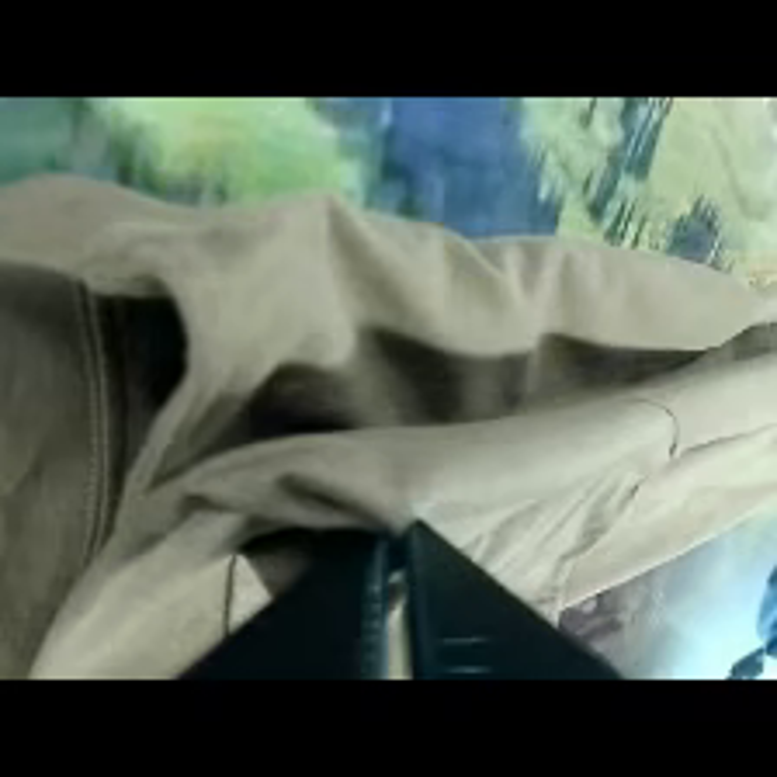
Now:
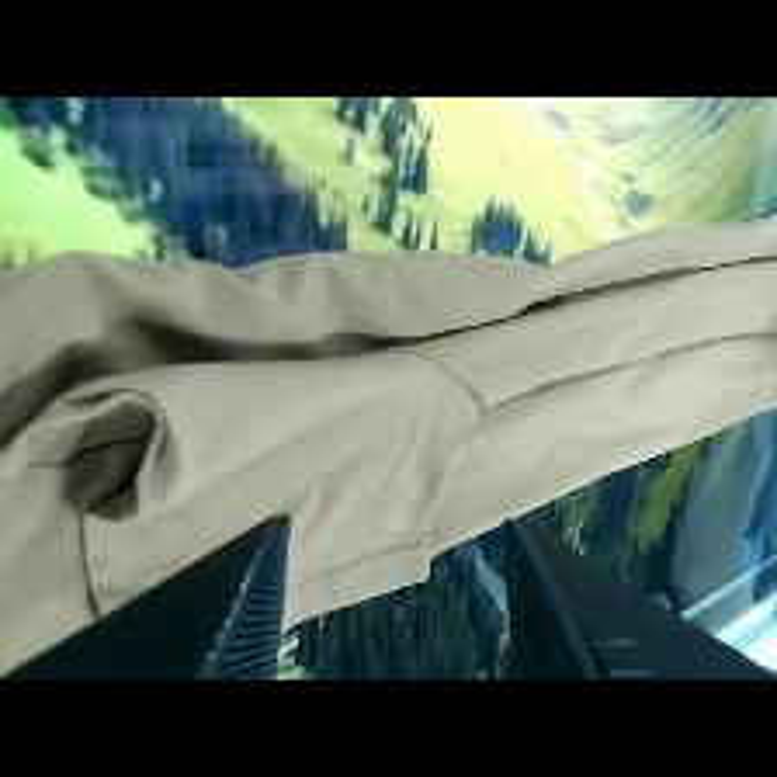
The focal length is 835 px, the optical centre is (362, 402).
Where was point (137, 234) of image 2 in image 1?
[349, 170]
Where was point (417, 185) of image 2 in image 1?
[640, 169]
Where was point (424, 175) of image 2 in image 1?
[650, 158]
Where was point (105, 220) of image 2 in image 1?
[316, 147]
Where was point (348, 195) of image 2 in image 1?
[574, 168]
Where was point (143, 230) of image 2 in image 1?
[357, 167]
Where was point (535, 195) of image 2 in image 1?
[739, 204]
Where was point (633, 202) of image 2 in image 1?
out of view
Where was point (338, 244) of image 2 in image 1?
[548, 226]
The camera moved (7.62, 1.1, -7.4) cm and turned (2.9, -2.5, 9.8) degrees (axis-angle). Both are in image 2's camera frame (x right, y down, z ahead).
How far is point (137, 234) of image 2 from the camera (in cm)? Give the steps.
In image 1: (349, 170)
Lens distortion: small
With the camera's turn undone = (349, 170) rotated by (-2.9, 2.5, -9.8) degrees = (350, 217)
Shift in x = 350 − 137 = 213 px
Pixels from centre = 350 − 362 = -12 px
Depth = (focal length × move right − pixels from centre × move ahead) ÷ shift = (835 × 7.62 − (-12) × (-7.4)) ÷ 213 = (6362.7 − 88.8) ÷ 213 = 6273.9 ÷ 213 = 29.5 cm
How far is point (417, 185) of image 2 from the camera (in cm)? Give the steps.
In image 1: (640, 169)
Lens distortion: small
With the camera's turn undone = (640, 169) rotated by (-2.9, 2.5, -9.8) degrees = (636, 164)
Shift in x = 636 − 417 = 219 px
Pixels from centre = 636 − 362 = 274 px
Depth = (focal length × move right − pixels from centre × move ahead) ÷ shift = (835 × 7.62 − 274 × (-7.4)) ÷ 219 = (6362.7 − (-2027.6)) ÷ 219 = 8390.3 ÷ 219 = 38.3 cm
